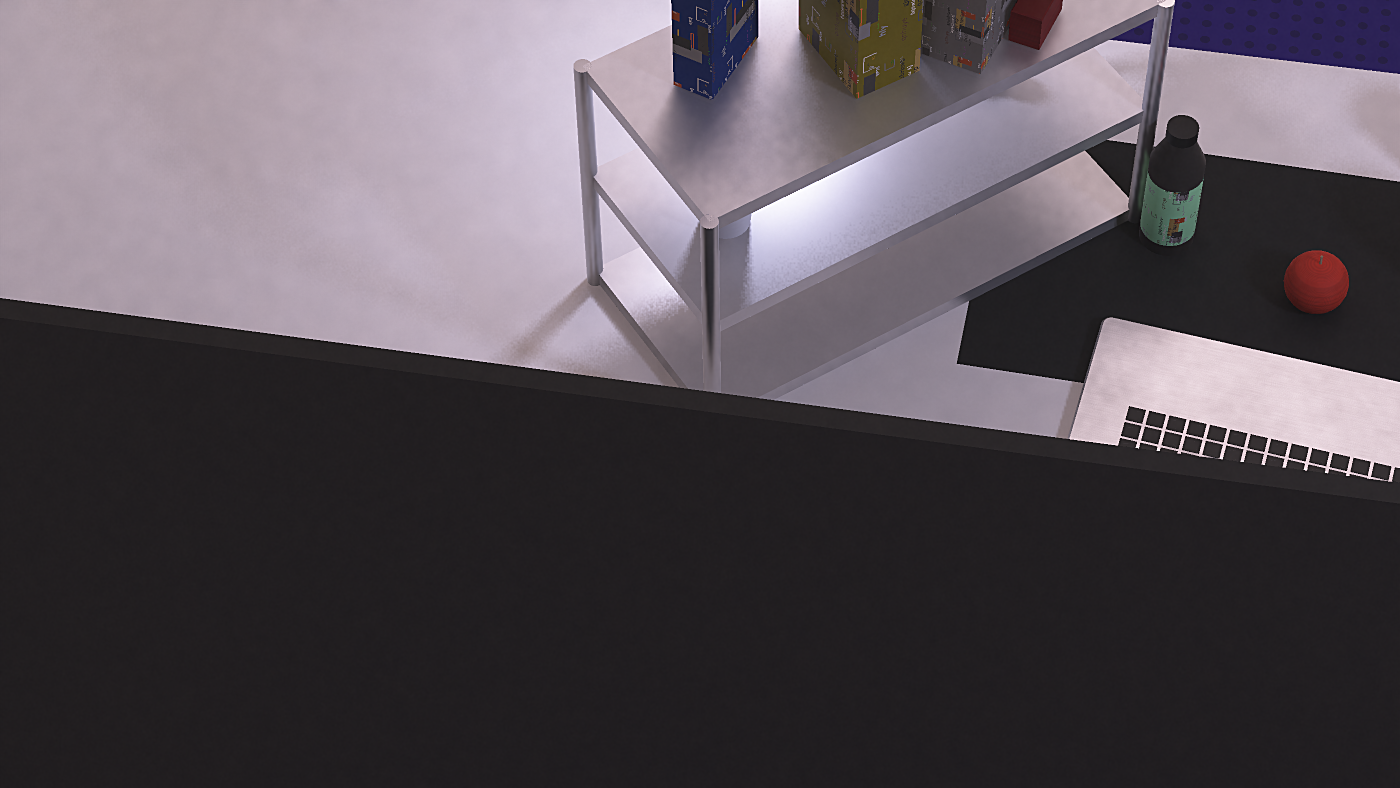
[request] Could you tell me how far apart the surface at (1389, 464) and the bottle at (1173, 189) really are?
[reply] Somewhere around 1.1 ft.
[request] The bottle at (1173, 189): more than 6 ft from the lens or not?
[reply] Yes
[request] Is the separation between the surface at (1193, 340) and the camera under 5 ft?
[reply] No
